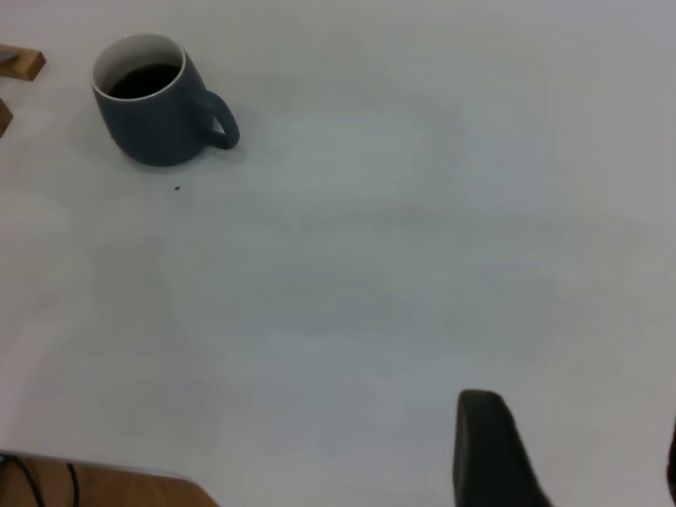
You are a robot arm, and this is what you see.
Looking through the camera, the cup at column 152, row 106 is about 46 centimeters away.
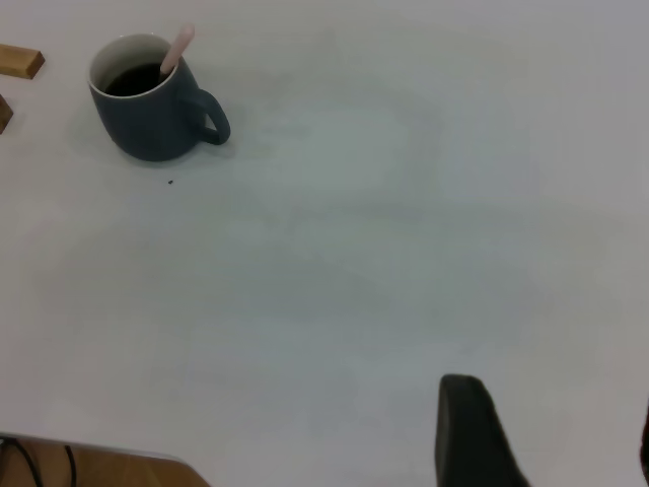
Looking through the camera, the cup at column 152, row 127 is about 48 centimeters away.
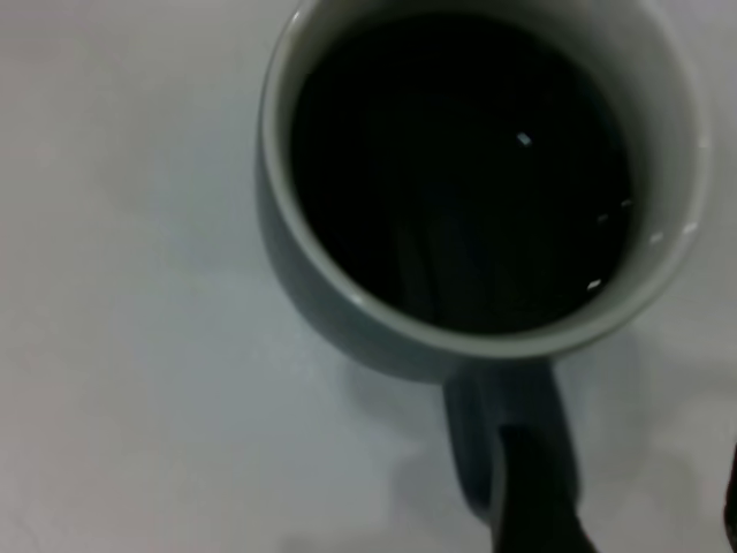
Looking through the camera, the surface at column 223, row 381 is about 17 centimeters away.
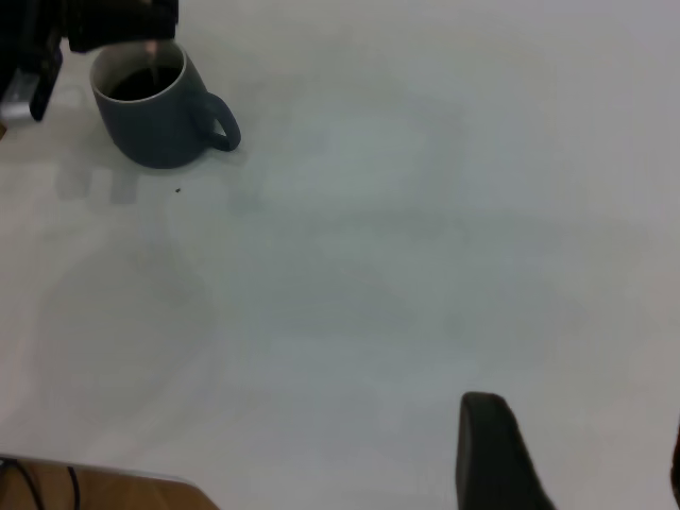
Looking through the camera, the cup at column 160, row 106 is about 46 centimeters away.
